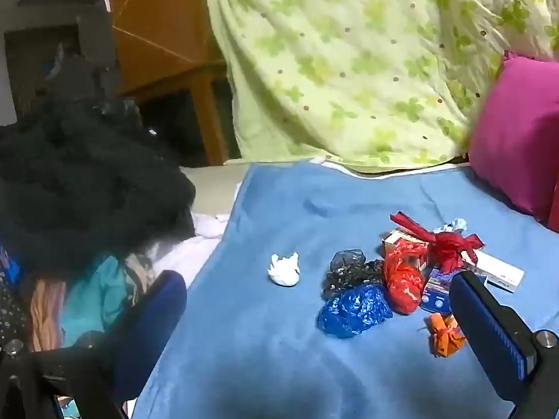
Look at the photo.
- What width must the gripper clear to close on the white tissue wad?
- 6.1 centimetres, roughly.
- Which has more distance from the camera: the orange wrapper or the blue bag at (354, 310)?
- The blue bag is deeper.
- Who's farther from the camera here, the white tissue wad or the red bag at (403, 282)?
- Probably the white tissue wad.
